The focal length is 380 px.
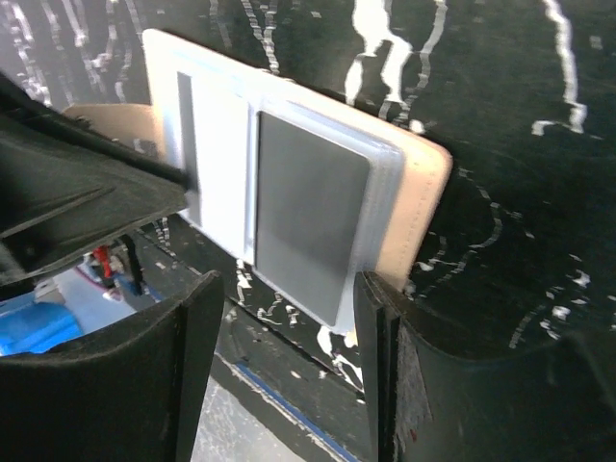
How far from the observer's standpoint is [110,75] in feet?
0.752

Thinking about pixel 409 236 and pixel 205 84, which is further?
pixel 205 84

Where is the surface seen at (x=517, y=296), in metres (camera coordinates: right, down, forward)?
(0.069, 0.020, 0.124)

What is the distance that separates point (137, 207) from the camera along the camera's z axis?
0.605 ft

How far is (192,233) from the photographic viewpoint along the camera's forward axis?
0.817 feet

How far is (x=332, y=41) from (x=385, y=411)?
0.376 ft

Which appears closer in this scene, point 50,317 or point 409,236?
point 409,236

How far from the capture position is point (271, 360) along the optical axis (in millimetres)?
262

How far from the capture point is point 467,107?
0.356 feet

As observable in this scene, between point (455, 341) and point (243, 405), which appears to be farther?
point (243, 405)

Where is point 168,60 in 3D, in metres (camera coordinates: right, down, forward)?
(-0.065, -0.081, 0.175)

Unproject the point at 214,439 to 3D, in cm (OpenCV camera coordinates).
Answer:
(-11.1, 24.0, 44.1)

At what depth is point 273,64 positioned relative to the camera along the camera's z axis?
0.480 feet

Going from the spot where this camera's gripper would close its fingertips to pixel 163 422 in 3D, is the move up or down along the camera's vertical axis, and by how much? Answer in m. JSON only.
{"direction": "down", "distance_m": 0.024}

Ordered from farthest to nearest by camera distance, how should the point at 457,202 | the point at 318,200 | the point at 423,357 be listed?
the point at 318,200 > the point at 457,202 > the point at 423,357

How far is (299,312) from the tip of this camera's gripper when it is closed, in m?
0.064

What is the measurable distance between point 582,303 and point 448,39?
0.086 metres

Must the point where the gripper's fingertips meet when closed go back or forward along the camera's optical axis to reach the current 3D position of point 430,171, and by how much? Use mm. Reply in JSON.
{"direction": "back", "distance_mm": 34}

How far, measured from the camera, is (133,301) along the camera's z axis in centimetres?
40.4

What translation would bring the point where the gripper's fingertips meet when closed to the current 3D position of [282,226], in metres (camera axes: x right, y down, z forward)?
(-0.003, -0.020, 0.017)

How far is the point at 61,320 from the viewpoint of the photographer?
2.194 ft

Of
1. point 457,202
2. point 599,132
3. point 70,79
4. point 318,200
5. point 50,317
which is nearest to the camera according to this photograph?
point 599,132

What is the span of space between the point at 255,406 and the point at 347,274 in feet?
0.673

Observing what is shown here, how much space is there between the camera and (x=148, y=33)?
0.592ft

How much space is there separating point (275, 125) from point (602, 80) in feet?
0.325

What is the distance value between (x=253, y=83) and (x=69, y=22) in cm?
16.8

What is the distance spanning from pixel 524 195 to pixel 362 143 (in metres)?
0.050
